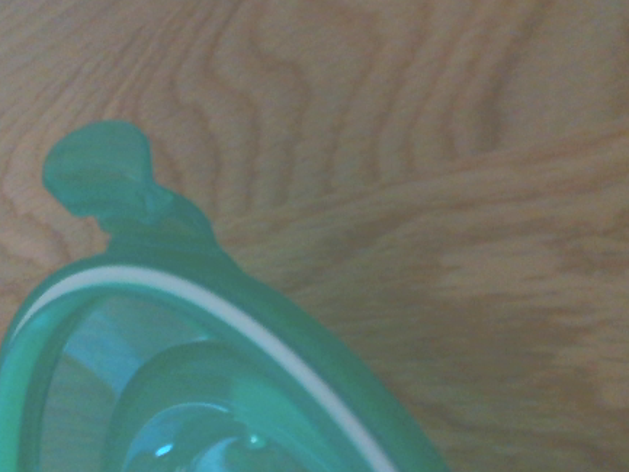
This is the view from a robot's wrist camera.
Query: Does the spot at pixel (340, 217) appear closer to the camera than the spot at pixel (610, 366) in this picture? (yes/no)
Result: no
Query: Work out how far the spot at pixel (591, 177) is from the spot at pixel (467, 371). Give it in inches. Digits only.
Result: 1.6
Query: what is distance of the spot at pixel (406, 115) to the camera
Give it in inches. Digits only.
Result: 5.9
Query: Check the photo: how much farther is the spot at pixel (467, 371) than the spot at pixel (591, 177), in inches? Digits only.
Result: 0.8
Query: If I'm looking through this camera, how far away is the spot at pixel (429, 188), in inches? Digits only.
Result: 5.9
